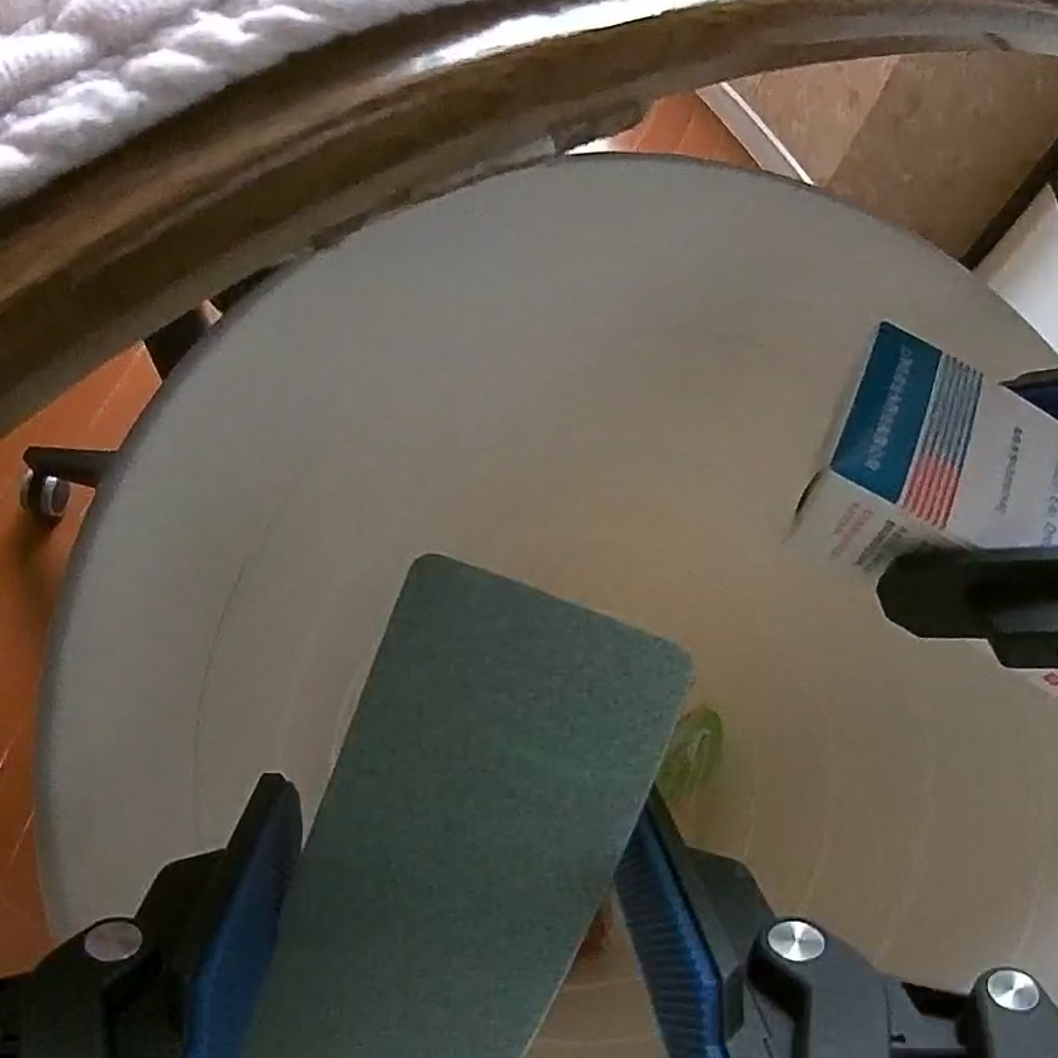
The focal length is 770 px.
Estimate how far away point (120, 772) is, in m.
0.14
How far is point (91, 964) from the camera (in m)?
0.07
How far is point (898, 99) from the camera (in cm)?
87.5
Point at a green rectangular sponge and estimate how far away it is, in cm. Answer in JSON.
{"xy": [514, 720], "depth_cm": 9.3}
